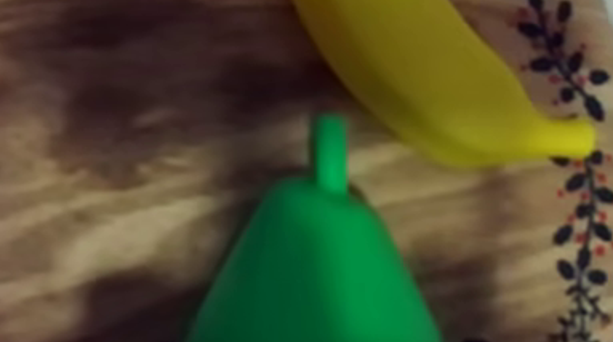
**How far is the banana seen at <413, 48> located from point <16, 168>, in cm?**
10.4 cm

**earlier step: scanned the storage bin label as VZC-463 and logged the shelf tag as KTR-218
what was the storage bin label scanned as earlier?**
the storage bin label was scanned as VZC-463.

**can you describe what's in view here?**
a smooth green pear-shaped toy with a stubby stem sits at the bottom, partly cut off, and a yellow toy banana is at the upper right. they're on a brown wood-look surface, with a strip of dark leaves and tiny red dots down the right side. the picture is a bit blurry.

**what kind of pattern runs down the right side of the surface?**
dark leafy sprigs with red dots

